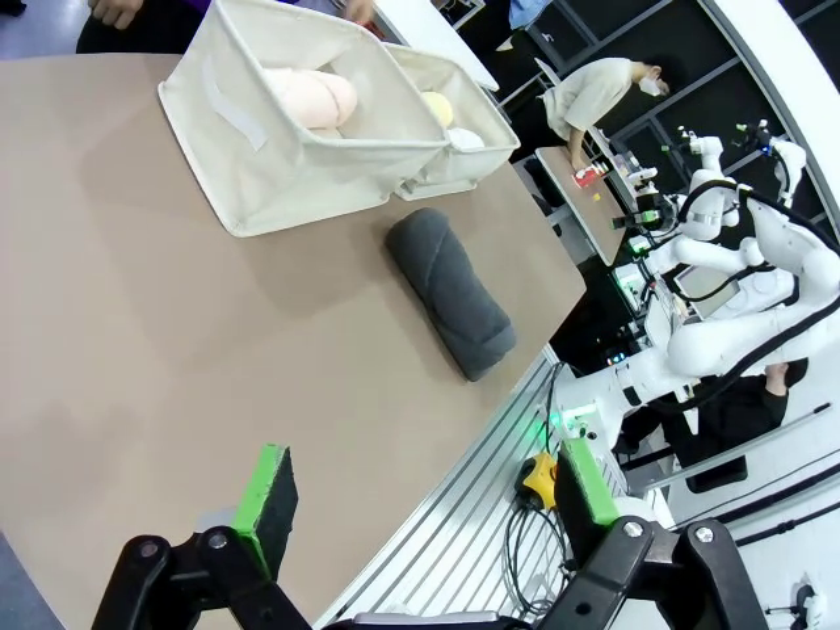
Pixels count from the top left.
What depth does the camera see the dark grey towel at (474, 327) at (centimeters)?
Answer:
~56.3 cm
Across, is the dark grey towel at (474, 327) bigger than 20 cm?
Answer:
No
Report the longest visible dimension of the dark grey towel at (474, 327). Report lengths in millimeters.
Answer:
~207 mm
